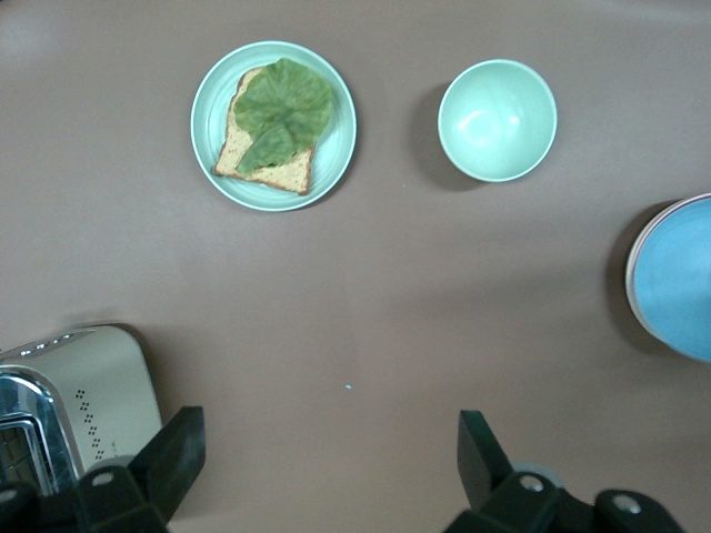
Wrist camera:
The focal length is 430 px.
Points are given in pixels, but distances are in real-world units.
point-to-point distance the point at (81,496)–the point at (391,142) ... 50 cm
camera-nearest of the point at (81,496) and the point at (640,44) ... the point at (81,496)
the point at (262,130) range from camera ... 51 cm
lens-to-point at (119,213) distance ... 55 cm
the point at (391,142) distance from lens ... 54 cm
